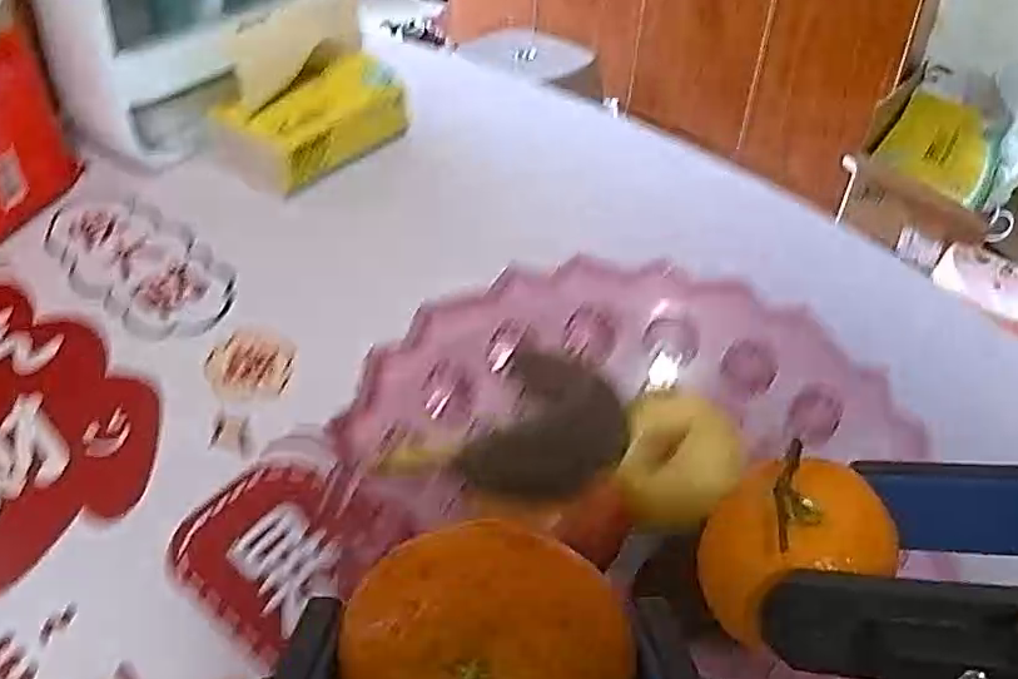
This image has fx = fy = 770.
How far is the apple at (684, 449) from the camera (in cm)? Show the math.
Actual size ≈ 6.2 cm
Endpoints: (669, 530), (695, 395)
Apparent size = √((695 - 669)² + (530 - 395)²) = 137 px
Depth = focal length × actual size / apparent size = 770 × 6.2 / 137 = 34.8 cm
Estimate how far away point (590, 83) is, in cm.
148.8
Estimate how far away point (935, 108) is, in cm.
150.5
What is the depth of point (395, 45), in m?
0.738
